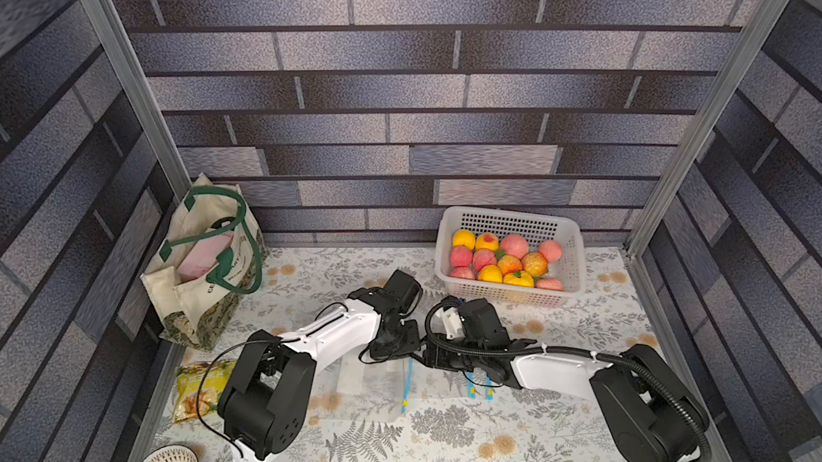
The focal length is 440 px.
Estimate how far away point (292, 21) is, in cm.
83.6
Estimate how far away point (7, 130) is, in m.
0.617
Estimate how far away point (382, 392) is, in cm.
95.8
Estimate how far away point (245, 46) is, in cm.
87.0
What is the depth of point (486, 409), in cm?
93.5
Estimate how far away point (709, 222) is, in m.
0.973
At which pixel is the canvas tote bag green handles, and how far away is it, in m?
(212, 260), 0.922 m
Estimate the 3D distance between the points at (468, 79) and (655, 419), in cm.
73.7
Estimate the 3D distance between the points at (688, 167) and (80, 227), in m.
1.275
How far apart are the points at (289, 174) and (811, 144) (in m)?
1.023
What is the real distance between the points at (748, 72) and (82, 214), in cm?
127.2
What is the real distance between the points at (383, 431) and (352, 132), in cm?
66.3
